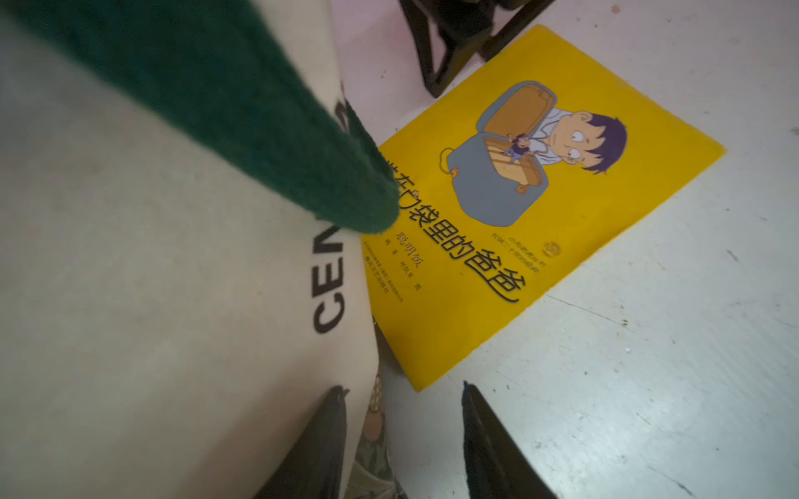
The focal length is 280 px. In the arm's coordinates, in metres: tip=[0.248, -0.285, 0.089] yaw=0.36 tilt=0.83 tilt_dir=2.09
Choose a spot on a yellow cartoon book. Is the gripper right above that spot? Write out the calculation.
Yellow cartoon book: at (541, 216)
Spot straight below the gripper: (422, 382)
Gap right in the picture: about 0.079 m
Gap up in the picture: about 0.092 m
Picture right, in the arm's axes = (cos(yaw), sin(yaw)) = (cos(0.36), sin(0.36)) = (0.936, 0.352)
Picture up, in the arm's axes = (-sin(yaw), cos(yaw)) = (-0.352, 0.936)
Move = gap right * picture right + gap up * picture up = 0.079 * (0.936, 0.352) + 0.092 * (-0.352, 0.936) = (0.042, 0.114) m
Target = tip + move = (0.248, -0.285) + (0.042, 0.114) = (0.290, -0.171) m
Distance to move = sqrt(0.042^2 + 0.114^2) = 0.121 m
Lined up (within 0.02 m)? 0.121 >= 0.02, so no
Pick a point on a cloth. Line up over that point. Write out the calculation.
Cloth: at (129, 258)
Spot straight below the gripper: (422, 382)
Gap right in the picture: about -0.039 m
Gap up in the picture: about 0.030 m
Picture right, in the arm's axes = (cos(yaw), sin(yaw)) = (cos(0.36), sin(0.36)) = (0.936, 0.352)
Picture up, in the arm's axes = (-sin(yaw), cos(yaw)) = (-0.352, 0.936)
Move = gap right * picture right + gap up * picture up = -0.039 * (0.936, 0.352) + 0.030 * (-0.352, 0.936) = (-0.047, 0.014) m
Target = tip + move = (0.248, -0.285) + (-0.047, 0.014) = (0.201, -0.271) m
Distance to move = sqrt((-0.047)^2 + 0.014^2) = 0.049 m
Lined up before moving (within 0.02 m)? 0.049 >= 0.02, so no
